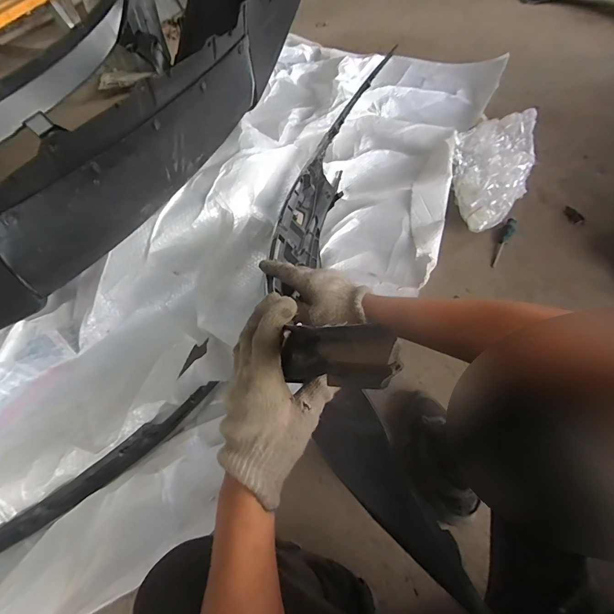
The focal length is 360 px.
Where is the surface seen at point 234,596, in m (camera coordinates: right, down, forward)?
(-0.052, 0.208, 0.257)

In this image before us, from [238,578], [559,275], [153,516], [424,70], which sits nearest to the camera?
[238,578]

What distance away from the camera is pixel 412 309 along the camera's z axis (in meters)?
0.405

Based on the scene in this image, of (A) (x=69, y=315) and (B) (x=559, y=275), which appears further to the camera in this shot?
(B) (x=559, y=275)

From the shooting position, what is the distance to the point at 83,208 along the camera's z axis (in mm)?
686

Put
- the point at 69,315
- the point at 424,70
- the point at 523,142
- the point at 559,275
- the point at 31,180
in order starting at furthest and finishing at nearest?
the point at 424,70 > the point at 523,142 > the point at 559,275 > the point at 69,315 > the point at 31,180

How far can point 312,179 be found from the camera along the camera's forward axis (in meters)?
1.048

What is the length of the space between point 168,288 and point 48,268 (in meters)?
0.308

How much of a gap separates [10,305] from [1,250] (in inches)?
4.72

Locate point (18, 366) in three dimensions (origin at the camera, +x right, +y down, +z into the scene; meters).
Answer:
(-0.687, 0.141, 0.856)

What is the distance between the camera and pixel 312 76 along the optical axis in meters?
1.552

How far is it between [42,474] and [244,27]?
3.742 ft

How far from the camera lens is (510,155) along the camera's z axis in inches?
45.82

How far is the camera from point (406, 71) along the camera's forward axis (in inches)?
62.75

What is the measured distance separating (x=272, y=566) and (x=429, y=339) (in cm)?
26.5

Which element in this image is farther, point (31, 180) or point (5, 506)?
point (5, 506)

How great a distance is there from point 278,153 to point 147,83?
40.3 centimetres

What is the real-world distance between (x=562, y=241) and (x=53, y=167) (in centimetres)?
126.6

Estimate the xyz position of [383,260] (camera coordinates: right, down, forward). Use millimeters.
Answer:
(235, -144, 1100)

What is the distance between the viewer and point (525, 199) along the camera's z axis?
117.1 centimetres

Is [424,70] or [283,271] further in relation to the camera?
[424,70]

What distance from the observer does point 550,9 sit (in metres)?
2.039

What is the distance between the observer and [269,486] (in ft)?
0.926
